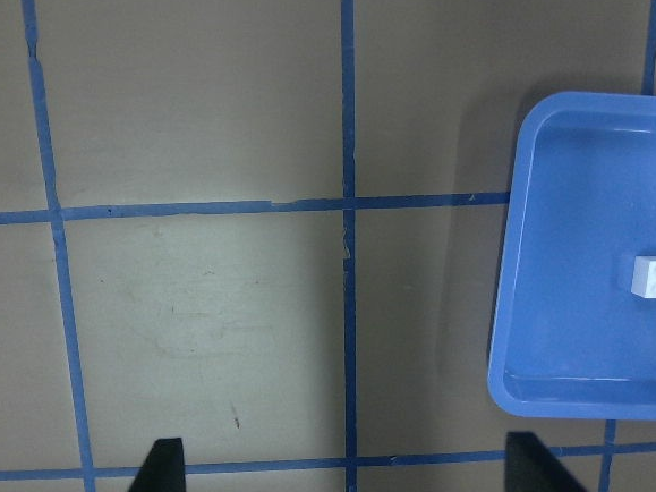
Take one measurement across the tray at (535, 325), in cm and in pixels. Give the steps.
Actual size ~ 26.7 cm
Opposite edges: (573, 92), (573, 417)
Size in pixels = 417 - 92 = 325 px
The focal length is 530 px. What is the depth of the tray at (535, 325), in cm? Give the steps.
Distance = focal length * actual size / size in pixels = 530 * 26.7 / 325 = 43.5 cm
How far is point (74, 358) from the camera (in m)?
0.46
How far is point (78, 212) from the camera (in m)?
0.43
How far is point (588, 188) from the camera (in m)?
0.44
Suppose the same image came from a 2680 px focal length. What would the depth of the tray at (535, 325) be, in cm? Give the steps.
Distance = focal length * actual size / size in pixels = 2680 * 26.7 / 325 = 220.2 cm
